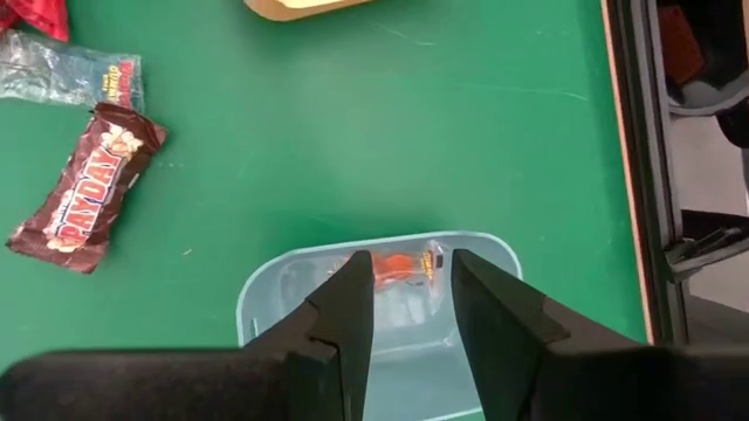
Question: Is the brown PayDay bar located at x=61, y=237 less than 400mm from where the fingers end?
A) No B) Yes
Answer: B) Yes

